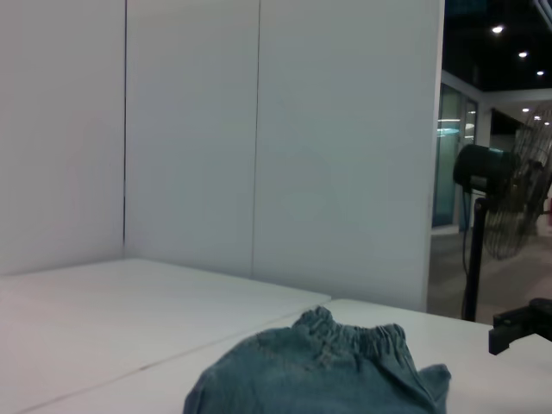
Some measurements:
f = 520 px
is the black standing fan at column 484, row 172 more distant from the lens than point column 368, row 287 yes
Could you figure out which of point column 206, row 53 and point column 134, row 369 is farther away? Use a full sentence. Depth comparison of point column 206, row 53 and point column 134, row 369: the farther is point column 206, row 53.
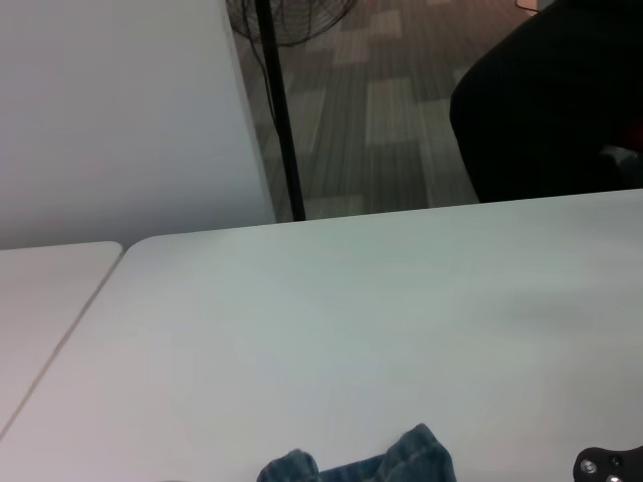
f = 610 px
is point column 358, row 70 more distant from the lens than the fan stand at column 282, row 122 yes
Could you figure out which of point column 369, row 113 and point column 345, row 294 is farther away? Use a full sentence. Depth comparison of point column 369, row 113 and point column 345, row 294: the farther is point column 369, row 113.
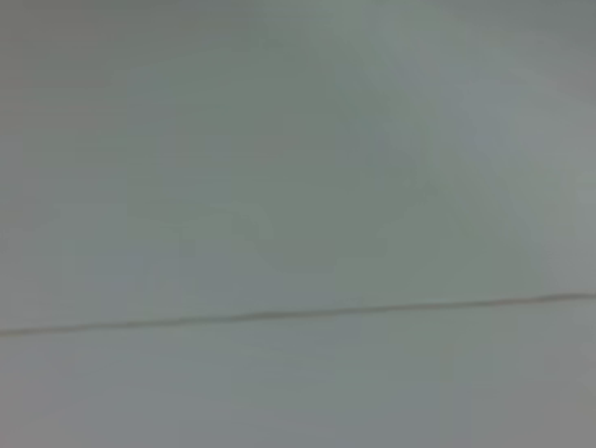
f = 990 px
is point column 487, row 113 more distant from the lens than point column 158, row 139 yes
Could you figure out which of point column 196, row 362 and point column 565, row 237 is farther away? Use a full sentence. Depth comparison of point column 196, row 362 and point column 565, row 237: the farther is point column 565, row 237.
